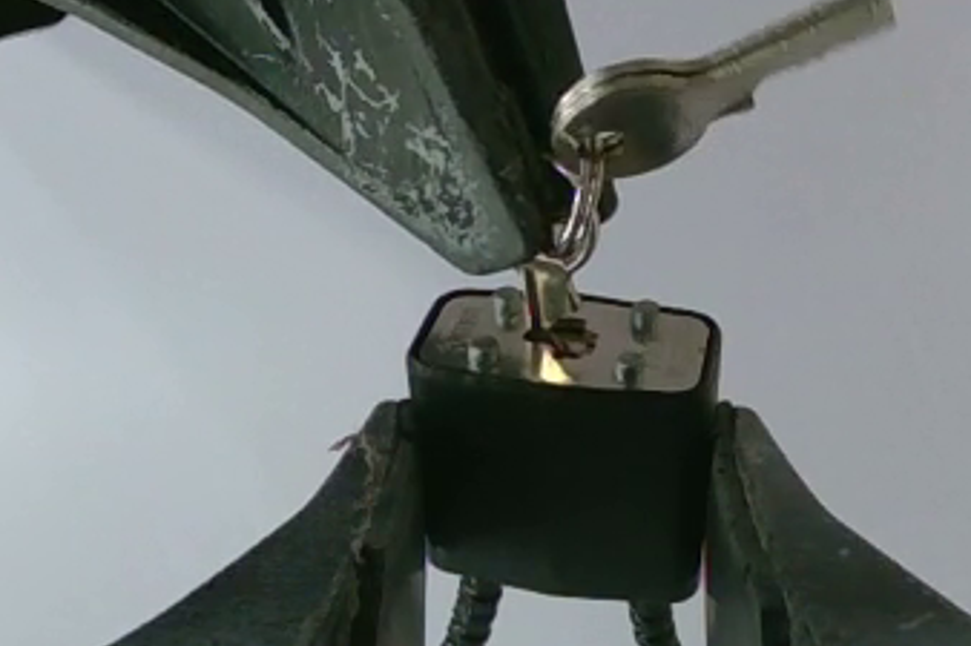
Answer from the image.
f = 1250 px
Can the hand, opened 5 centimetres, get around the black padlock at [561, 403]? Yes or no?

yes

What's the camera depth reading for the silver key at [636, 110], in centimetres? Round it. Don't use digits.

twelve centimetres

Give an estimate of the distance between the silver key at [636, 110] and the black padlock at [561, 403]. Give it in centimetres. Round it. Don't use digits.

three centimetres

